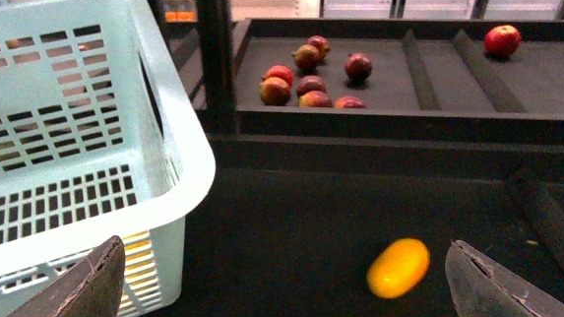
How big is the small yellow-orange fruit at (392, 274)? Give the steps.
Real span: about 10.7 cm
Endpoints: (373, 294), (424, 243)
Span in the image = sqrt((424 - 373)^2 + (294 - 243)^2) = 72 px
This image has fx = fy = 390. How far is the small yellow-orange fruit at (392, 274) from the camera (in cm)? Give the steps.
Distance = focal length * real span / span in the image = 390 * 10.7 / 72 = 58.0 cm
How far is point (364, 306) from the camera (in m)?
0.55
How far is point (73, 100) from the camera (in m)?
0.42
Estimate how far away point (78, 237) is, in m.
0.19
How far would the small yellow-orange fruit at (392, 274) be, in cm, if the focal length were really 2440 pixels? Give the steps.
Distance = focal length * real span / span in the image = 2440 * 10.7 / 72 = 362.6 cm
